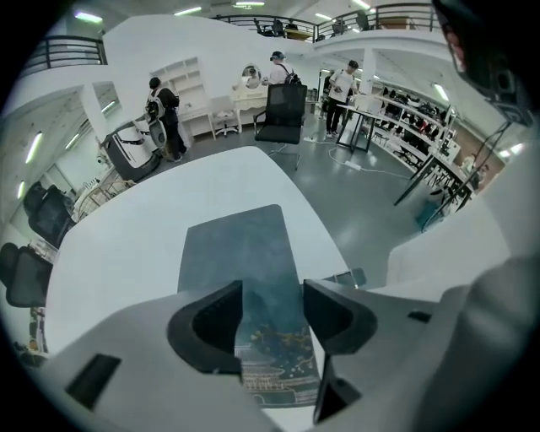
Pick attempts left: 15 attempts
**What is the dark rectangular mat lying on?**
The white table

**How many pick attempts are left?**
There are 15 attempts left.

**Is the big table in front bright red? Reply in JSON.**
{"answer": "no"}

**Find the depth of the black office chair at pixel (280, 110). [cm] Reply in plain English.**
The black office chair at pixel (280, 110) lies at roughly 128 centimetres from the camera.

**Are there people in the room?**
Yes, there are

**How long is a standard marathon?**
About 42.2 kilometres

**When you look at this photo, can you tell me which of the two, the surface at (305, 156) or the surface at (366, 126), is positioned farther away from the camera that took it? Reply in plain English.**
Depth comparison of the surface at (305, 156) and the surface at (366, 126): the farther is the surface at (366, 126).

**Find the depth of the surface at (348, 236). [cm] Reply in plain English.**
Seen from the camera, the surface at (348, 236) lies at a depth of 104 centimetres.

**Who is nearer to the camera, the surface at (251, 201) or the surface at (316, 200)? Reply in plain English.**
Checking the surface at (251, 201) against the surface at (316, 200), the one with less depth is the surface at (251, 201).

